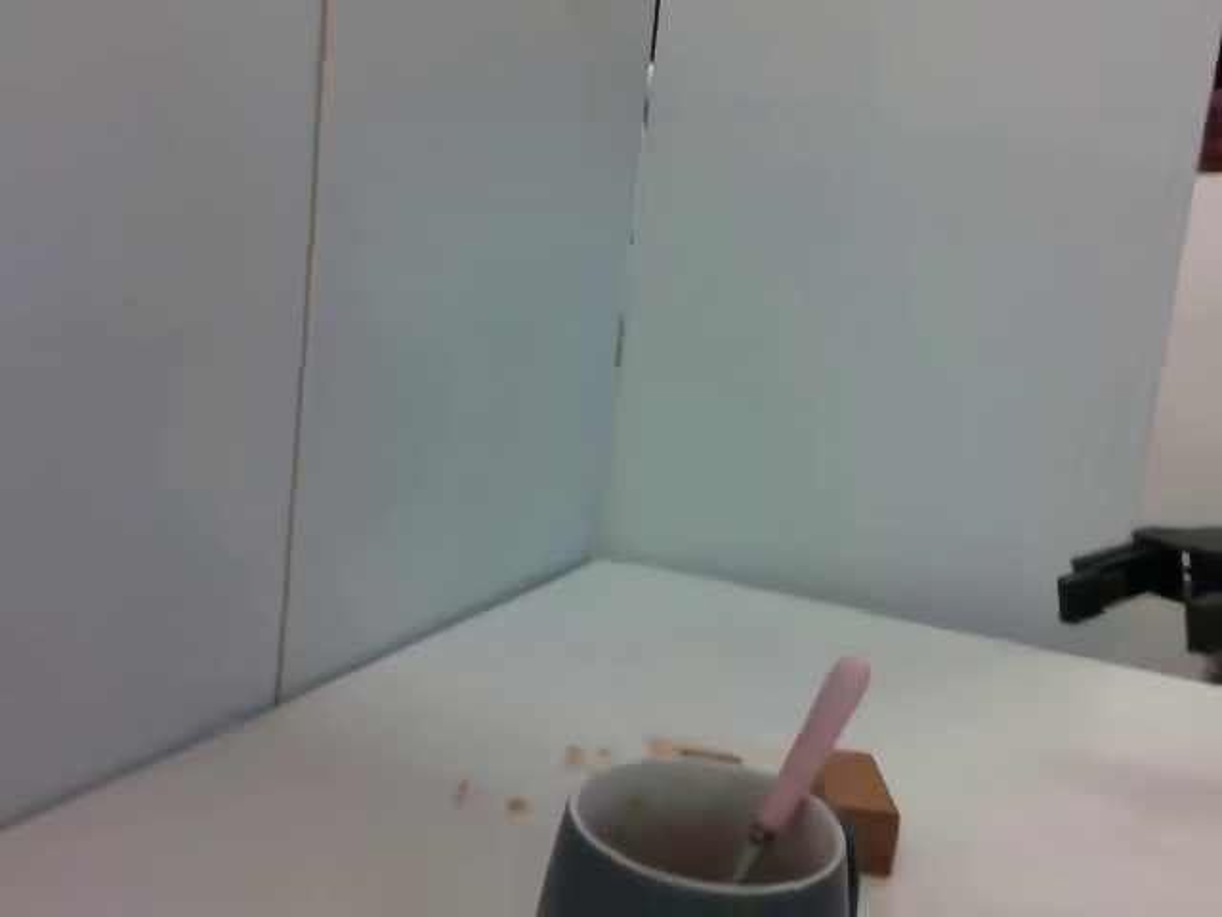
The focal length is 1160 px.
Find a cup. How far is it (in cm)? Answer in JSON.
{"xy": [652, 835], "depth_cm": 36.2}
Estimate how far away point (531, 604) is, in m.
0.825
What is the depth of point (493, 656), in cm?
71.1
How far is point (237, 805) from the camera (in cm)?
49.2
